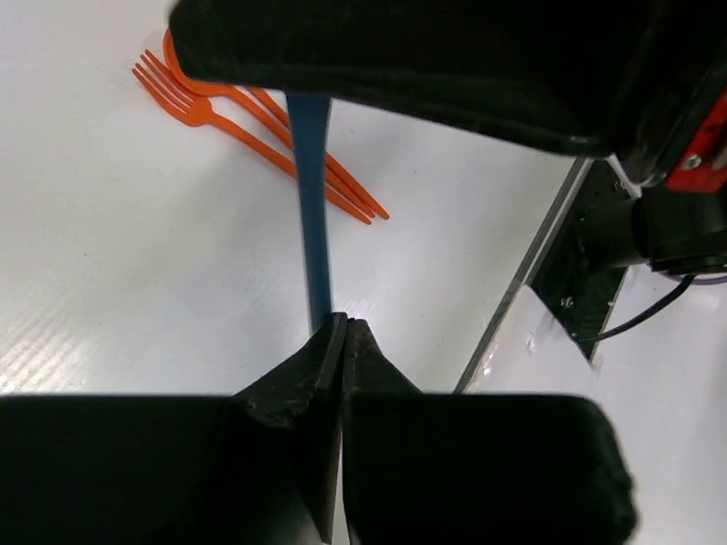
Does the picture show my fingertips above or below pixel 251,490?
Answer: above
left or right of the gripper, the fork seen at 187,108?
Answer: left
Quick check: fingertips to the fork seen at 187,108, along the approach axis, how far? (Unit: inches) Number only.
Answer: 6.7
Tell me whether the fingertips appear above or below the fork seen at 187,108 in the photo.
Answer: below
